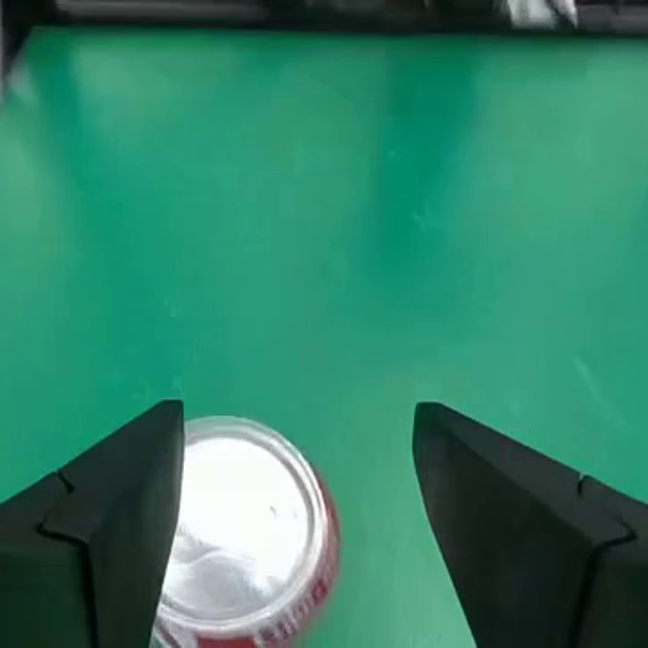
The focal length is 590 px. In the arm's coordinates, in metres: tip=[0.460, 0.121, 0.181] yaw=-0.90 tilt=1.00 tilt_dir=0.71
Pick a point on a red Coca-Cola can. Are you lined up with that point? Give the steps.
Red Coca-Cola can: pixel (254, 557)
Spot straight below the gripper: (302, 519)
Offset right in the image ≈ -0.012 m
Offset up in the image ≈ -0.009 m
Image right, in the arm's axes = (cos(yaw), sin(yaw)) = (cos(-0.90), sin(-0.90)) = (0.622, -0.783)
Image up, in the arm's axes = (-sin(yaw), cos(yaw)) = (0.783, 0.622)
Move = offset right * image right + offset up * image up = -0.012 * (0.622, -0.783) + (-0.009) * (0.783, 0.622) = (-0.015, 0.004) m
Goal = tip + move = (0.460, 0.121) + (-0.015, 0.004) = (0.445, 0.125) m
Distance to move = sqrt((-0.015)^2 + 0.004^2) = 0.016 m
Lined up (within 0.02 m)? 0.016 < 0.02, so yes
